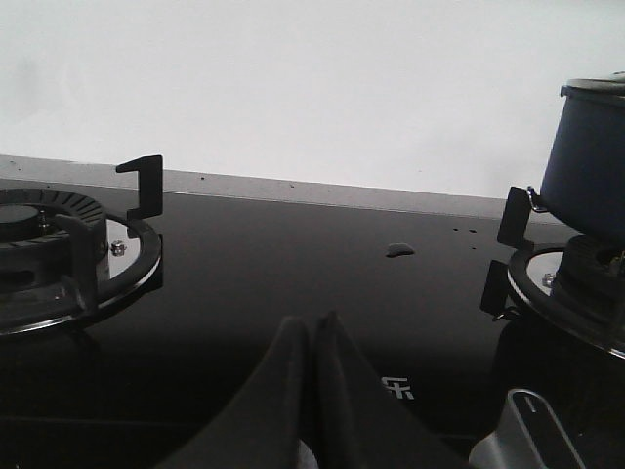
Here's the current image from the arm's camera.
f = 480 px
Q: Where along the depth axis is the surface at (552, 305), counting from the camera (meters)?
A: 0.322
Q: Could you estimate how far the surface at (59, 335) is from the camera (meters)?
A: 0.258
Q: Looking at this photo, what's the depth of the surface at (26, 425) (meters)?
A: 0.201
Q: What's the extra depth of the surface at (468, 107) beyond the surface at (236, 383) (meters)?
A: 0.322
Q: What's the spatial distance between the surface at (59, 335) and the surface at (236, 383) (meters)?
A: 0.102
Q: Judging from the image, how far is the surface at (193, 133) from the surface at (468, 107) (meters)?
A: 0.316
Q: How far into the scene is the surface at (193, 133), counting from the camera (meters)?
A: 0.547
